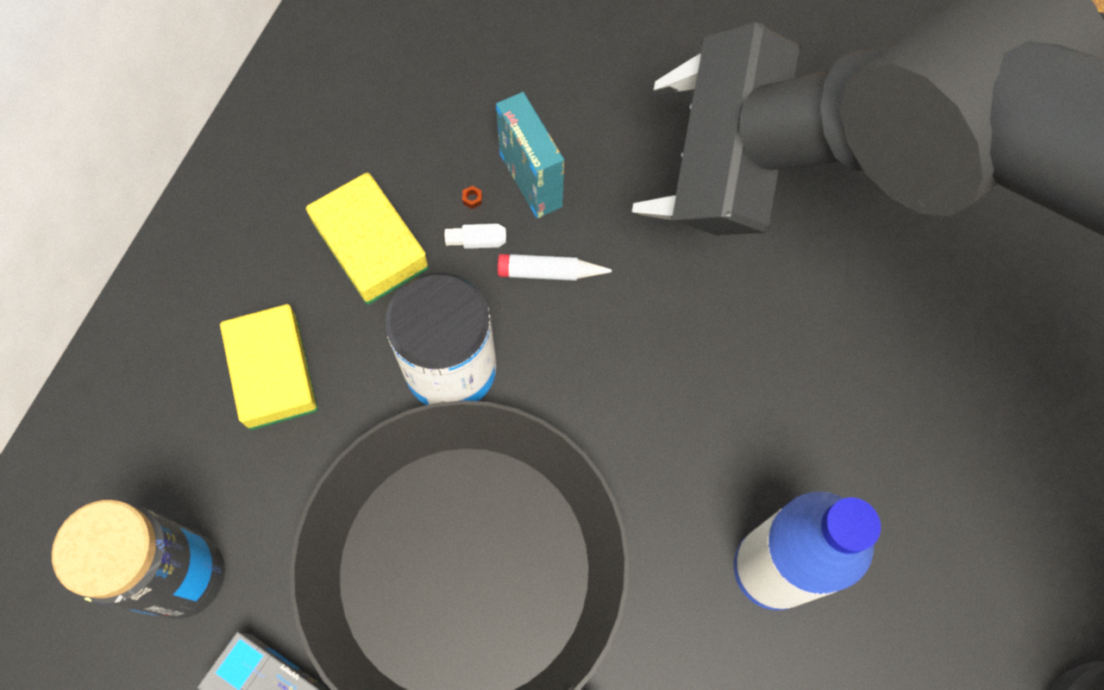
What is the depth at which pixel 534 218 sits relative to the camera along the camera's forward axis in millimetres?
817

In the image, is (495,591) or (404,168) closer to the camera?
(495,591)

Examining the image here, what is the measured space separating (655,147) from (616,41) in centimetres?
11.8

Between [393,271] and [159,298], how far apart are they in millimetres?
201

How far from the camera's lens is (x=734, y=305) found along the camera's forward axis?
0.791 m

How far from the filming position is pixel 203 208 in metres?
0.817

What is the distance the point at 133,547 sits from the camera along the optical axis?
22.45 inches

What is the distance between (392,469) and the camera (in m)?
0.730

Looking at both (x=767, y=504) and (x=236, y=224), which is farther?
(x=236, y=224)

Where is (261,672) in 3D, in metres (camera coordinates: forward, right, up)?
(0.650, -0.200, -0.225)

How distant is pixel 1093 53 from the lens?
45.9 cm

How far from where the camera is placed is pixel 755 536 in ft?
2.157

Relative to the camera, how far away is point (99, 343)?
772mm

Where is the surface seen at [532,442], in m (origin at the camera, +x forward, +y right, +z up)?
(0.721, -0.015, -0.074)

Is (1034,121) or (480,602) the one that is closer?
(1034,121)

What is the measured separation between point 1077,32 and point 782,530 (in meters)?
0.315

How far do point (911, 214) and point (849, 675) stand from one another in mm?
391

